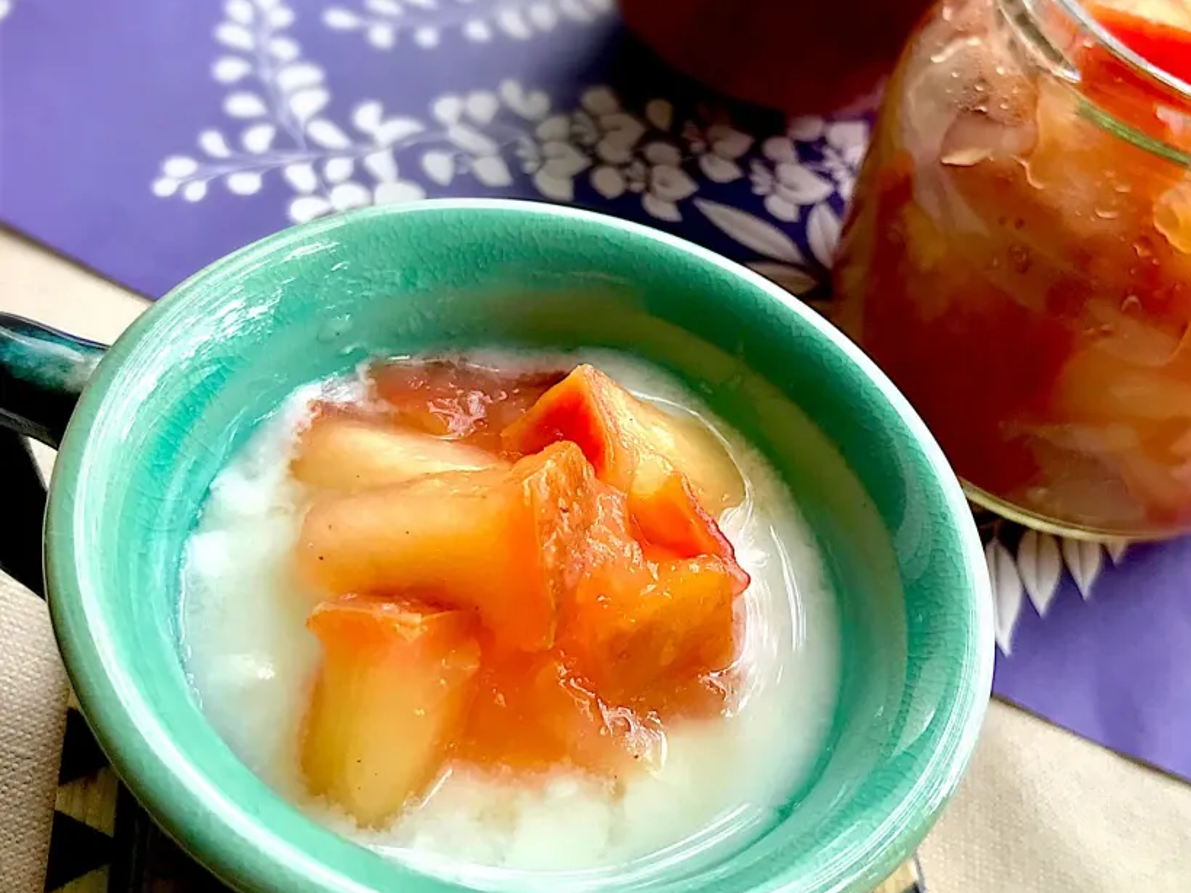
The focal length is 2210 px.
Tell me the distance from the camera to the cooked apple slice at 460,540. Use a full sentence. The cooked apple slice at 460,540 lies at roughly 24.3 cm from the camera.
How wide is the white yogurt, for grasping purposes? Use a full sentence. Measured across, the white yogurt comes to 7.4 cm.
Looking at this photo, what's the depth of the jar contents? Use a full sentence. The jar contents lie at roughly 31.0 cm from the camera.
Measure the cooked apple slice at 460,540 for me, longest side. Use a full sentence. The estimate for the length of the cooked apple slice at 460,540 is 3.2 cm.
